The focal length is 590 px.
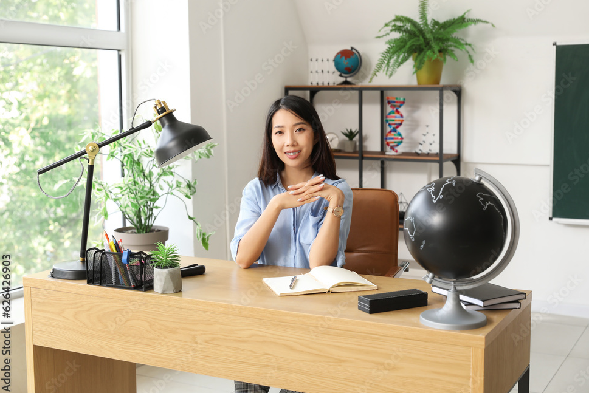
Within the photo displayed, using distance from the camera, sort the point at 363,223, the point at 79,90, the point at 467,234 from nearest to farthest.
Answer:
the point at 467,234, the point at 363,223, the point at 79,90

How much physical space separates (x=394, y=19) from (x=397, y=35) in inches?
11.3

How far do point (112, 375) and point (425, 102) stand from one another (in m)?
2.99

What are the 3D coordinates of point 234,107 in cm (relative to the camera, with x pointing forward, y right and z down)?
(379, -39, -57)

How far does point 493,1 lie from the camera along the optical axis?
3.98 m

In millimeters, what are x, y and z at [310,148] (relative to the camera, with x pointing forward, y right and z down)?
(2215, 59, -180)

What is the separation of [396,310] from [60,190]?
86.3 inches

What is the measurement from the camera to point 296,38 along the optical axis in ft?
15.0

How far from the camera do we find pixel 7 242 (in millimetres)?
2864

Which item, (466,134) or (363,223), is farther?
(466,134)

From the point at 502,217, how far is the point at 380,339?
0.43 metres

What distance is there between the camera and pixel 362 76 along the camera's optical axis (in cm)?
459

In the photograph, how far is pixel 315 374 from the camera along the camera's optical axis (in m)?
1.60

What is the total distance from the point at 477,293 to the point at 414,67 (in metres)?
2.79

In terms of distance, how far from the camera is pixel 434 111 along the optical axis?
435cm

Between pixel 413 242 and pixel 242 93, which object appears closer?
pixel 413 242

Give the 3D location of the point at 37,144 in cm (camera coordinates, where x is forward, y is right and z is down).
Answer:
(301, -131, -26)

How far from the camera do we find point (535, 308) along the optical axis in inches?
160

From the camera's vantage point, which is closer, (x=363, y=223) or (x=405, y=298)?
(x=405, y=298)

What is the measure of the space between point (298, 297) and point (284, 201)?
43 cm

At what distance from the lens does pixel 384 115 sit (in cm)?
453

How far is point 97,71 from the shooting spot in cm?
334

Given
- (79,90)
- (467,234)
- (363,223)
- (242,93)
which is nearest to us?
(467,234)
